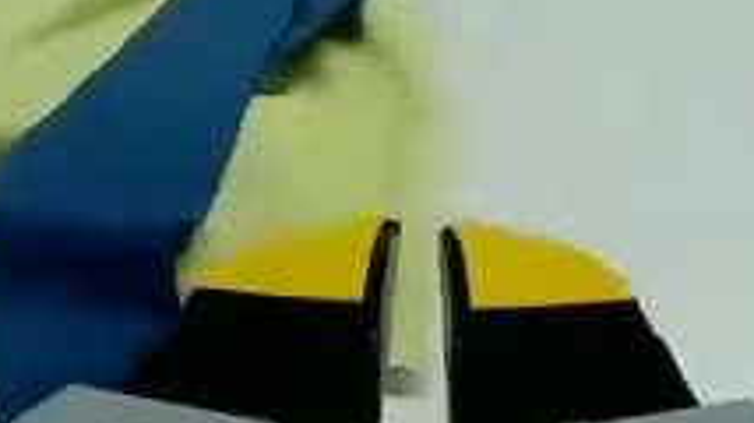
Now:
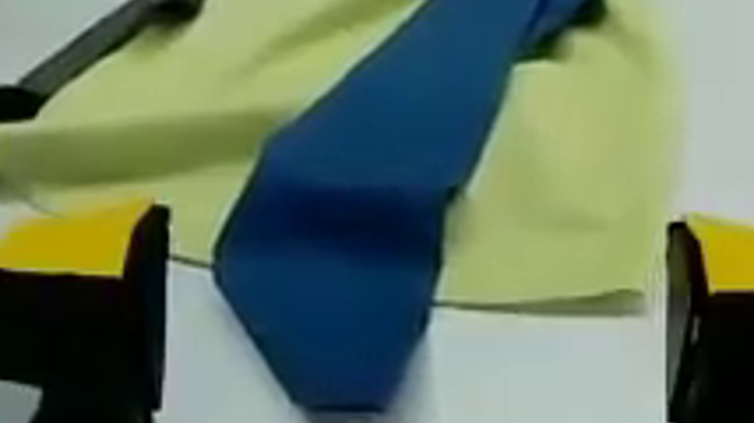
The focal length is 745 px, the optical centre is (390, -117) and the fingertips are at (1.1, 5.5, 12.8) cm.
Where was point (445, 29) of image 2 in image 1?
[194, 29]
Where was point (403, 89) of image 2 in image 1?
[147, 92]
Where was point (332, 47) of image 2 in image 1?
[85, 38]
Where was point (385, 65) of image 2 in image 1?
[132, 63]
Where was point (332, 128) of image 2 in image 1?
[68, 140]
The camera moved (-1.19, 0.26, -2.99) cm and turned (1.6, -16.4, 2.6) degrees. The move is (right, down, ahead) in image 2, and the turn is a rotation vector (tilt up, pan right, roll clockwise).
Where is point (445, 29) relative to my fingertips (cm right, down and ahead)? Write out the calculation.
Same point in image 1: (194, 29)
Lens distortion: too large to triangulate
Estimated depth ~ 29.9 cm
Right of the camera = (x - centre x) * depth / focal length = (445 - 390) * 29.9 / 745 = 2.2 cm
Down from the camera = (y - centre y) * depth / focal length = (29 - (-117)) * 29.9 / 745 = 5.9 cm
Offset = (right, down, depth) - fingertips = (2.2, 5.9, 29.9) - (1.1, 5.5, 12.8) = (1.1, 0.4, 17.1) cm
Between the fingers? no
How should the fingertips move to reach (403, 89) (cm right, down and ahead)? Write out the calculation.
Same point in image 1: (147, 92)
Lens distortion: too large to triangulate
Estimated depth ~ 27.0 cm
Right of the camera ~ 0.5 cm
Down from the camera ~ 7.7 cm
Offset = (right, down, depth) - fingertips = (0.5, 7.7, 27.0) - (1.1, 5.5, 12.8) = (-0.6, 2.2, 14.2) cm
Between the fingers? no
